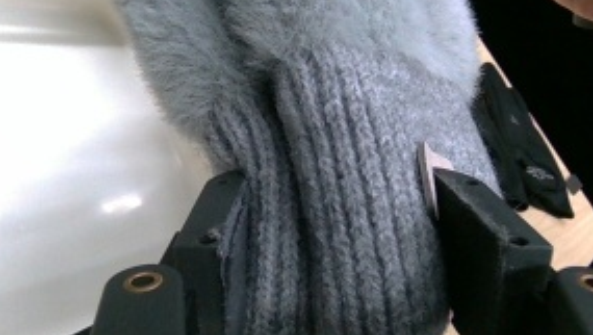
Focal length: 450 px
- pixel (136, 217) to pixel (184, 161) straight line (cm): 4.7
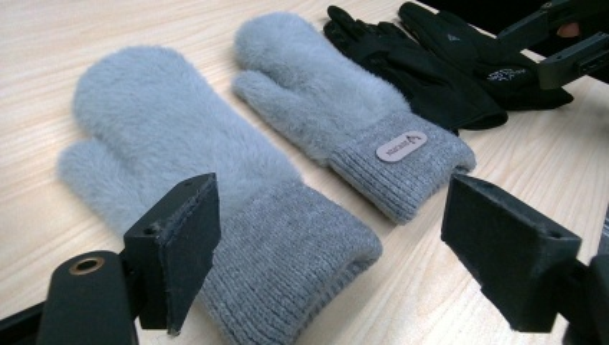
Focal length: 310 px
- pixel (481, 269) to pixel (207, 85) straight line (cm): 20.0
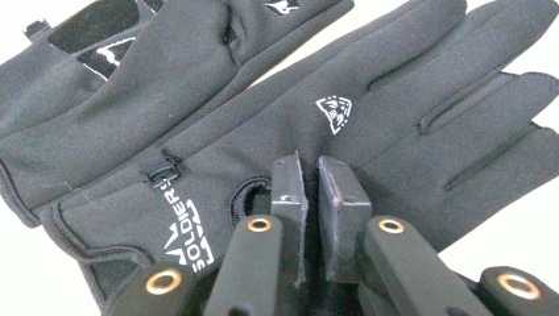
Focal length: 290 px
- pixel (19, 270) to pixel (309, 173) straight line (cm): 12.5
